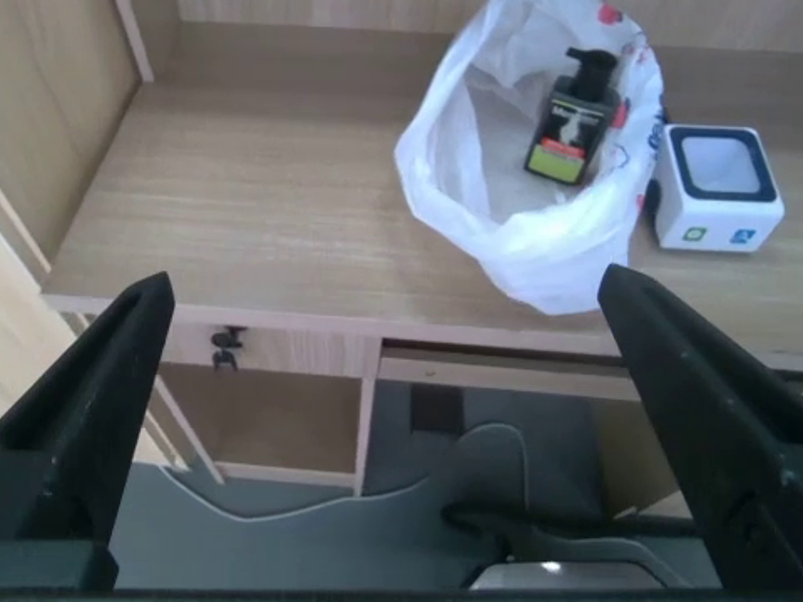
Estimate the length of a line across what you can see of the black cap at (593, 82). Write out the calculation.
True size ≈ 4.3 cm
Opposite edges: (593, 51), (593, 101)
Size in the image = 101 - 51 = 50 px
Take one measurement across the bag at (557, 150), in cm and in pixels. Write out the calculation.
True size ≈ 22.0 cm
Opposite edges: (431, 83), (642, 195)
Size in the image = √((642 - 431)² + (195 - 83)²) = 239 px
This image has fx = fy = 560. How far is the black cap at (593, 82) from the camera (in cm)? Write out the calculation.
Distance = focal length × true size / size in the image = 560 × 4.3 / 50 = 48.2 cm
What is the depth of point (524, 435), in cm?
116.8
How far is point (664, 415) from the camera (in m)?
0.103
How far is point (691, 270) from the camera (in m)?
0.529
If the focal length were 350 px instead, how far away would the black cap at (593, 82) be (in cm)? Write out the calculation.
Distance = focal length × true size / size in the image = 350 × 4.3 / 50 = 30.1 cm
